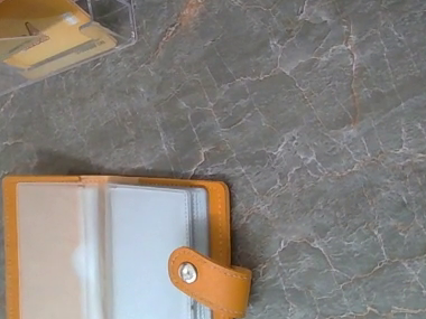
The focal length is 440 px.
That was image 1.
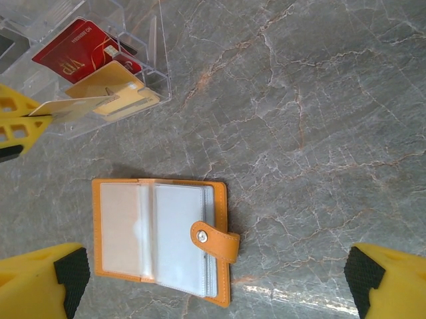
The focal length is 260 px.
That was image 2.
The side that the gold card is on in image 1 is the left.
